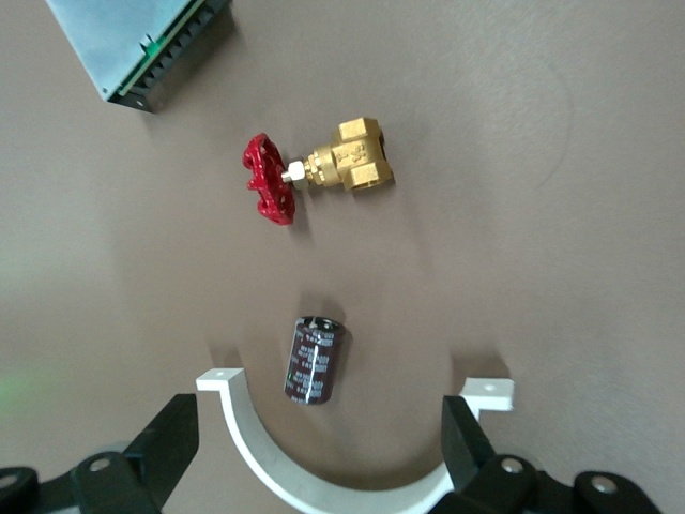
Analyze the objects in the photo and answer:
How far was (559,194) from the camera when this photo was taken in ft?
0.682

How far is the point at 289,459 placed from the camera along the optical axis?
0.287 m

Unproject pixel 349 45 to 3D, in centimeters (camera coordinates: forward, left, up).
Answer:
(23.5, -0.2, 12.3)

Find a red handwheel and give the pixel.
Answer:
[274, 189]

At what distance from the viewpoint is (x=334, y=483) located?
0.916 feet

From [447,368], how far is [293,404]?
0.109m

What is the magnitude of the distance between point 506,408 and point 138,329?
0.272 m

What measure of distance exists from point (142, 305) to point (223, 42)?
200 millimetres

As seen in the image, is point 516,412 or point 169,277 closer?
point 516,412

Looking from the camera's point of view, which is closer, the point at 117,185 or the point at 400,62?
the point at 400,62

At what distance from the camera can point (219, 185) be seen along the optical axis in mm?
280

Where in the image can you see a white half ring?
[340, 501]

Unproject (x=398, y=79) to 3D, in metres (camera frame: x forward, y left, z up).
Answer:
(0.228, -0.029, 0.100)

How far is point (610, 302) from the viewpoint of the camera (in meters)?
0.206

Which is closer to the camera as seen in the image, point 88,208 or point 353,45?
point 353,45

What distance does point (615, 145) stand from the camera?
0.644ft

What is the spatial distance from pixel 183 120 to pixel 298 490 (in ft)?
0.849

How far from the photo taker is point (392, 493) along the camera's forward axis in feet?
0.851

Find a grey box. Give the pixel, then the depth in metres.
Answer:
(140,44), 0.242 metres

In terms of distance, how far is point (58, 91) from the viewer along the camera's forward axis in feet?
1.051
